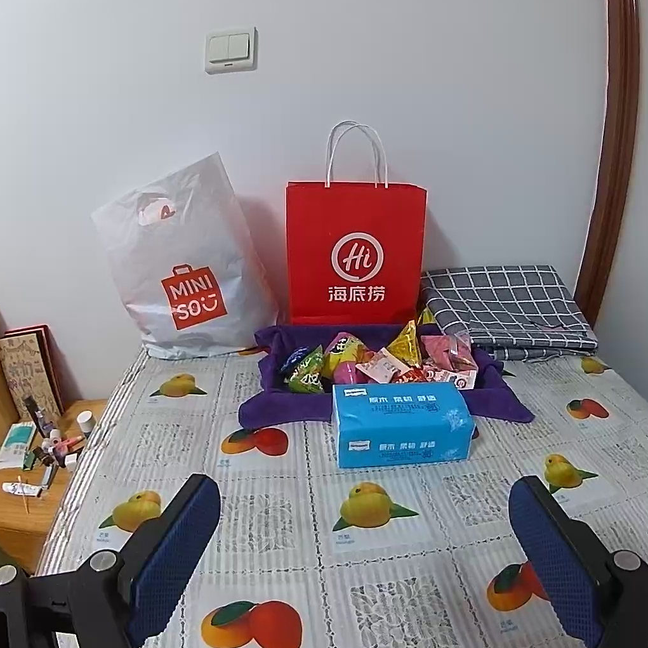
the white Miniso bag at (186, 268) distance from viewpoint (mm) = 536
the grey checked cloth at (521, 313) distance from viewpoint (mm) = 723
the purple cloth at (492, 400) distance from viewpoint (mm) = 518
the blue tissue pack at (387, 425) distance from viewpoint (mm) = 415
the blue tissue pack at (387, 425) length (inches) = 6
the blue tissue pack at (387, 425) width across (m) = 0.10
